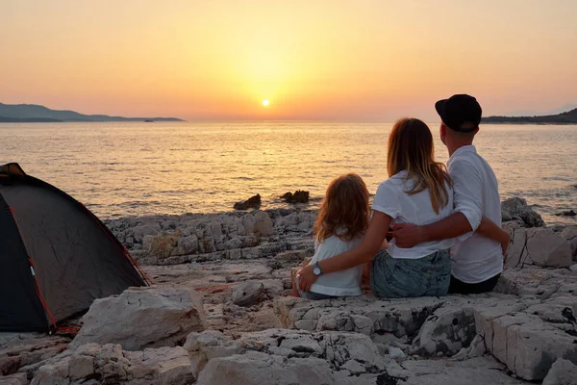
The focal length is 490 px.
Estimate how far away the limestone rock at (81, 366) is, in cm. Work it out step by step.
Edge pixels: (68, 368), (94, 368)
Physical size ≈ 19.4 cm
Apparent size = 94 − 68 = 26 px
Depth = focal length × physical size ÷ apparent size = 490 × 19.4 ÷ 26 = 365.6 cm
